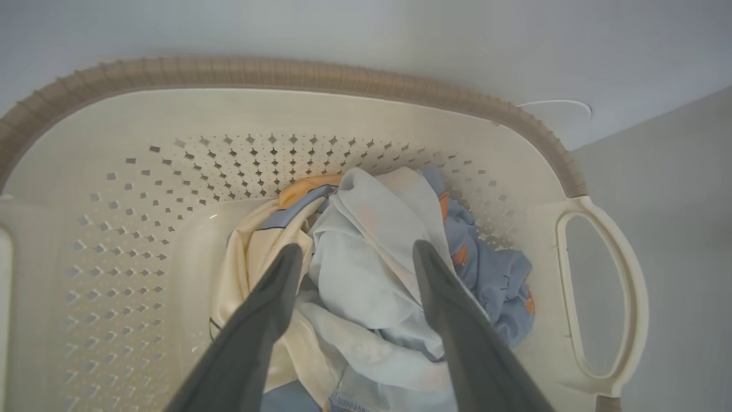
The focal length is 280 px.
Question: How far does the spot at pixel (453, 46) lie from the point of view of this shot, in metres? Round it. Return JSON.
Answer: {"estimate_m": 0.13}

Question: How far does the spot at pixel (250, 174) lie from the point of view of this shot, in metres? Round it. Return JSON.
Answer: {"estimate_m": 0.19}

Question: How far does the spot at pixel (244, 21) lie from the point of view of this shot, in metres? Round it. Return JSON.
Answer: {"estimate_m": 0.10}

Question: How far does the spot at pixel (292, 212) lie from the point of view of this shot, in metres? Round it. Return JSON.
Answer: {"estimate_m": 0.20}

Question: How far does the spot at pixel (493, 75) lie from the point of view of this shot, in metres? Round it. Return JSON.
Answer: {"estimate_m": 0.15}

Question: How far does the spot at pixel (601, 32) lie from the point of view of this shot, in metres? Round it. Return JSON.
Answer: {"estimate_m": 0.12}

